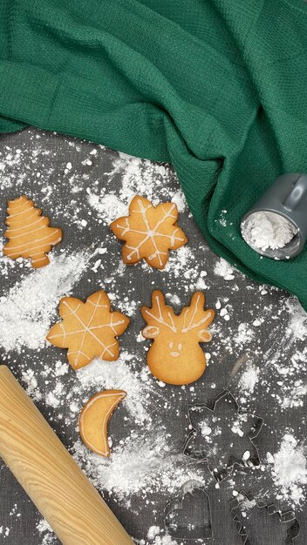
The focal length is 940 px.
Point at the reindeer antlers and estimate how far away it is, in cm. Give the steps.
Location: (181, 320)
Edge pixels: (142, 313), (213, 318)
Apparent size = √((213 − 142)² + (318 − 313)²) = 71 px
Actual size ≈ 6.2 cm
Depth = focal length × actual size / apparent size = 940 × 6.2 / 71 = 82.1 cm
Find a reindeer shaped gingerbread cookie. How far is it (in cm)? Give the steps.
Location: (177, 339)
Edge pixels: (162, 293), (177, 384)
Apparent size = √((177 − 162)² + (384 − 293)²) = 92 px
Actual size ≈ 8.0 cm
Depth = focal length × actual size / apparent size = 940 × 8.0 / 92 = 81.7 cm
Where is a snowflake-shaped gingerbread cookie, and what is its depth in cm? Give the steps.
Location: (88, 329)
Edge pixels: (56, 346), (121, 313)
Apparent size = √((121 − 56)² + (346 − 313)²) = 73 px
Actual size ≈ 6.4 cm
Depth = focal length × actual size / apparent size = 940 × 6.4 / 73 = 82.4 cm
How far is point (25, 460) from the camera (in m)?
0.789
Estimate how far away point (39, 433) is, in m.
0.797
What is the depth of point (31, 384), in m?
0.844
